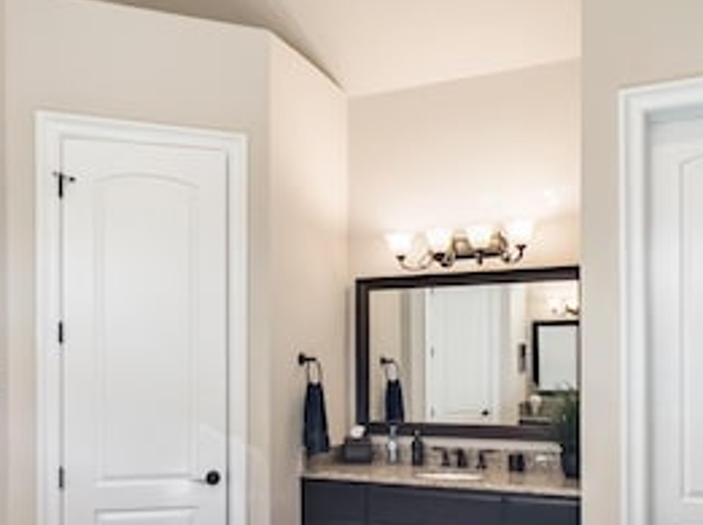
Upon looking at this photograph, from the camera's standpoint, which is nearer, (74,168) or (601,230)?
(601,230)

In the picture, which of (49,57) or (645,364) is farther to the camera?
(49,57)

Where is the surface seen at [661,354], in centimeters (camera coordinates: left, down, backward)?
(-110, 33, -256)

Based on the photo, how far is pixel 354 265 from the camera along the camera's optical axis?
4.10 m

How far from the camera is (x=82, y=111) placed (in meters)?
3.29

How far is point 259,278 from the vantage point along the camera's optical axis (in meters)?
3.36

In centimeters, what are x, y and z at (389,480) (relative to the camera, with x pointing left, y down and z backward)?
(-17, 98, -319)

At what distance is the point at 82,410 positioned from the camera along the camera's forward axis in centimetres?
310

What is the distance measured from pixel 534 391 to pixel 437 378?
0.51 m

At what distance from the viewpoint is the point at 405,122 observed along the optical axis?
13.4 ft

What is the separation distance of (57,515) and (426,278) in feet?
6.70

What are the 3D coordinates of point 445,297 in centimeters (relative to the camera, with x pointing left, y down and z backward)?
(-49, 20, -380)

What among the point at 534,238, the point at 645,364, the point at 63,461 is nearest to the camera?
the point at 645,364

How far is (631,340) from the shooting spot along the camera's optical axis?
2515mm

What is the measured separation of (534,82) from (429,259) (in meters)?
0.98

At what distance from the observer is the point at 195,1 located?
4.04m

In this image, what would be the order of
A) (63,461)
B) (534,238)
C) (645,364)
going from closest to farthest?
(645,364) → (63,461) → (534,238)

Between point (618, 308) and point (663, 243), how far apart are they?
0.96ft

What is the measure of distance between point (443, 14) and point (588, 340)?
1846 millimetres

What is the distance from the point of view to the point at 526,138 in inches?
149

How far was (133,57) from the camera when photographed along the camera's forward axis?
339cm

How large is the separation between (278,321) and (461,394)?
39.6 inches
